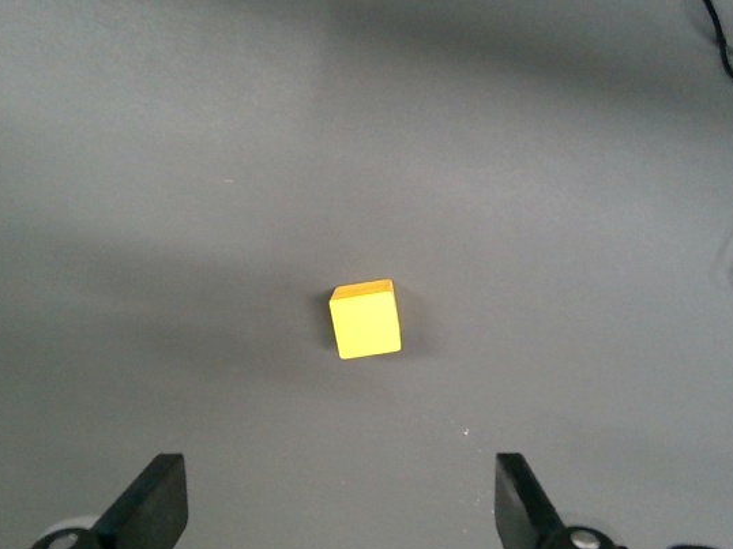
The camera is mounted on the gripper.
Is the spot at column 277, row 102 less than 0.2 m from the camera?
[1] Yes
[2] No
[2] No

Is the spot at column 560, row 360 less than 0.2 m from the camera?
[1] Yes
[2] No
[2] No

Is the spot at column 448, row 91 less than 0.2 m from the camera?
[1] No
[2] Yes
[1] No

Is the spot at column 210, row 360 less than 0.3 m from the camera?
[1] Yes
[2] No
[2] No

Is the spot at column 113, row 243 less than 0.3 m from the camera?
[1] Yes
[2] No
[2] No

Is the spot at column 228, row 428 less than 0.2 m from the camera?
[1] No
[2] Yes
[1] No

Depth estimate for the spot at column 654, row 38, please.
[1] 0.198 m
[2] 0.418 m
[3] 1.860 m
[4] 0.882 m
[2] 0.418 m

